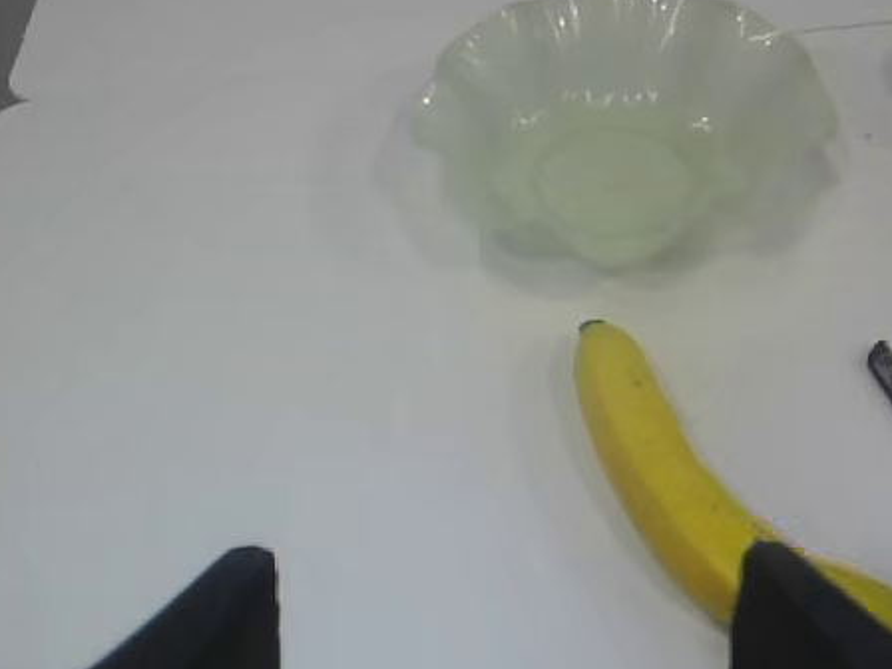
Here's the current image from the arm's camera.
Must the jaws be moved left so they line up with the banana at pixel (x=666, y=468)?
No
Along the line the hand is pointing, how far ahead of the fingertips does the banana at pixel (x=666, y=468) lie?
0.254 m
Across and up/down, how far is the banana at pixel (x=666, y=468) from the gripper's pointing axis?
Right 0.069 m, then down 0.113 m
